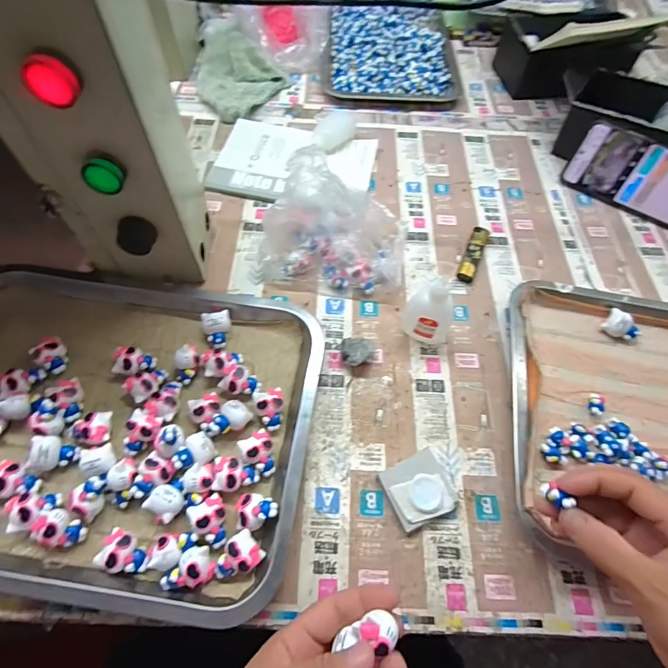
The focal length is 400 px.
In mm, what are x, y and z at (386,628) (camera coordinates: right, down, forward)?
(30, 168, 230)

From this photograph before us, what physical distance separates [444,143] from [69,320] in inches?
20.25

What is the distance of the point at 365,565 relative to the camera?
0.307m

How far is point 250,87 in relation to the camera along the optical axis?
1.937ft

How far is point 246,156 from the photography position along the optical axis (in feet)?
1.713

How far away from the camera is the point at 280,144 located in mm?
536

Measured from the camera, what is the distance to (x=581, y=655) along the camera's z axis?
82.0 centimetres

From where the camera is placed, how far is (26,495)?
30.6cm

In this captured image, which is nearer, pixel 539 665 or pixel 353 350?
pixel 353 350

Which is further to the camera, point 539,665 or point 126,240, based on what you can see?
point 539,665

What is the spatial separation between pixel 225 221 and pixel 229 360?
0.192m

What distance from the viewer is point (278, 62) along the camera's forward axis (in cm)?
61.1

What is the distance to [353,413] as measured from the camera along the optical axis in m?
0.366

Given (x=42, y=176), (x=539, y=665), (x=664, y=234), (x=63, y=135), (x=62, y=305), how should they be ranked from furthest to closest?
(x=539, y=665) > (x=664, y=234) > (x=62, y=305) > (x=42, y=176) > (x=63, y=135)

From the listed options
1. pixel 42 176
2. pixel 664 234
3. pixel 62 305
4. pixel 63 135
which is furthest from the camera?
pixel 664 234

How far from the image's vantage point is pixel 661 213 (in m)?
0.492

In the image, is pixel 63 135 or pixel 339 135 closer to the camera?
pixel 63 135

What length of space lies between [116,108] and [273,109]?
1.204ft

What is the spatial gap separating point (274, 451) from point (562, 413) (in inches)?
10.48

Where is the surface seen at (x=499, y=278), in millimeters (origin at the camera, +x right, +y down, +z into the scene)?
(187, -63, 454)

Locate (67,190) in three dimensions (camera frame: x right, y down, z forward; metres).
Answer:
(-0.215, -0.116, 0.324)

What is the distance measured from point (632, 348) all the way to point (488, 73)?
50.5 cm

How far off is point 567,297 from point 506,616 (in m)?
0.301
